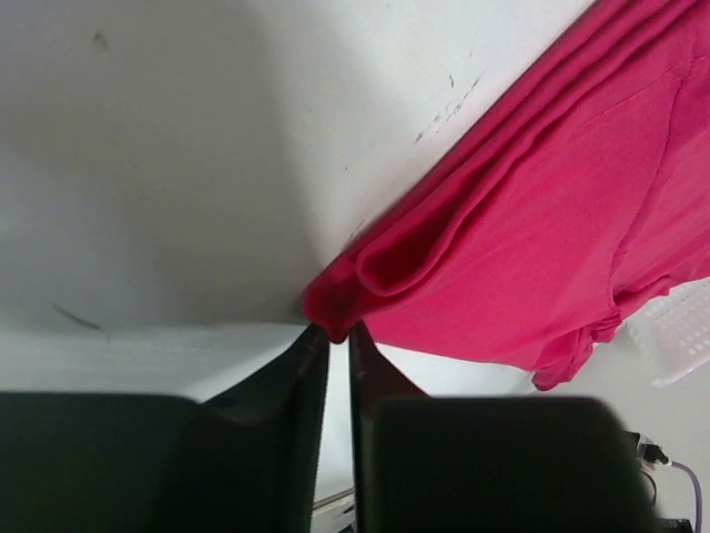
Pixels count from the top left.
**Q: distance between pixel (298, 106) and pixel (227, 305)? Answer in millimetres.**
Roughly 58 millimetres.

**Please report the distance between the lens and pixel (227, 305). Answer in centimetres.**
The camera is 11.6 centimetres from pixel (227, 305).

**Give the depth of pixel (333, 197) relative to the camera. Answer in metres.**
Its depth is about 0.104 metres.

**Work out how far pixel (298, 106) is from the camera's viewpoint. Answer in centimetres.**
Looks like 8.0 centimetres.

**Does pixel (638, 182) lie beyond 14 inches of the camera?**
No

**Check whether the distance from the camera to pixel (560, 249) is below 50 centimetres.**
Yes

